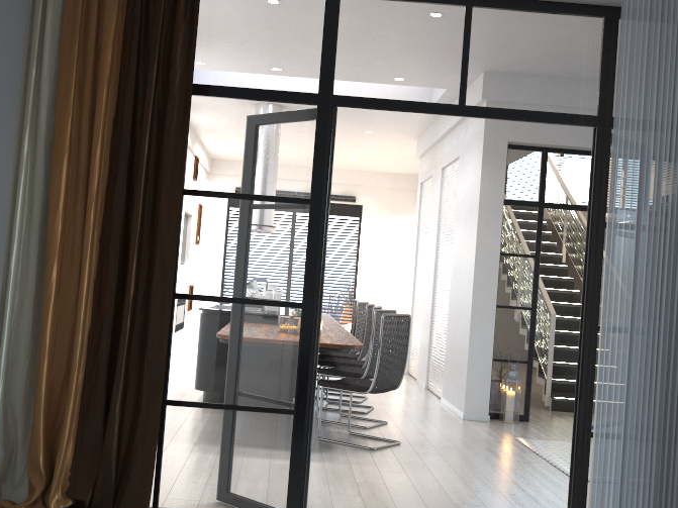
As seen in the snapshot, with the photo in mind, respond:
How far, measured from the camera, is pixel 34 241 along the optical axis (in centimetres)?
404

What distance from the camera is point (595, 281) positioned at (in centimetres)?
448

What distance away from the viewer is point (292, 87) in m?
4.43

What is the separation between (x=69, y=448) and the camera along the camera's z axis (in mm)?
3985

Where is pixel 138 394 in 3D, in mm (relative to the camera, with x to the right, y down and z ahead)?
(-895, 628, 3969)

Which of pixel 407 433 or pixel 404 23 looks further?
pixel 407 433

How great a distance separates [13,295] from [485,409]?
5.62 meters

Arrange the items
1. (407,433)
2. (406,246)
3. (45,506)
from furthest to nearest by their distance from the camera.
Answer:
(406,246) > (407,433) > (45,506)

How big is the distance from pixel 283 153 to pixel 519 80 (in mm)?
1231

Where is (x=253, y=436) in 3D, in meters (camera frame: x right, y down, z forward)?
(-0.42, 0.90, 4.37)

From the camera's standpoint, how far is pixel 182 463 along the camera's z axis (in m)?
4.35

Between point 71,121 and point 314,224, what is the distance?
1251mm

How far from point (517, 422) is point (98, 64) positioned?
591 cm

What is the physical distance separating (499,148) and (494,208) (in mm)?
578

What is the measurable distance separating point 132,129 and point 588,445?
2.67 metres

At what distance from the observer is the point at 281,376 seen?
173 inches

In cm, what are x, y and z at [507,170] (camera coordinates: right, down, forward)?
(166, -83, 892)

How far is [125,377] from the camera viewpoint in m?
3.98

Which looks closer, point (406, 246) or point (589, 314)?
point (589, 314)

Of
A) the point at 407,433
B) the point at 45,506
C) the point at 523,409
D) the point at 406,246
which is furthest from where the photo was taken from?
the point at 406,246

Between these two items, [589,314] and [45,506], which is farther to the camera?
[589,314]

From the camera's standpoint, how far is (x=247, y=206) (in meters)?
4.40

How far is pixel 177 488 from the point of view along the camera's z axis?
14.3ft
